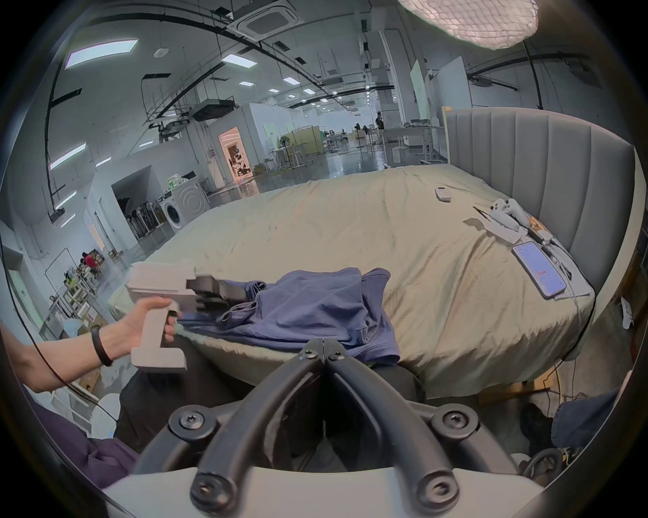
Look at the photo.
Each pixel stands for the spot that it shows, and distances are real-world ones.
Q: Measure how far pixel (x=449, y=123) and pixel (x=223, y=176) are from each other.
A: 839.1 cm.
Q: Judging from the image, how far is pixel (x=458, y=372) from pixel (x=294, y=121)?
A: 846.9 cm.
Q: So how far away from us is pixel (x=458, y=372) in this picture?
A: 21.1 cm.
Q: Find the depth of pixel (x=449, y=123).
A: 77.6 cm.
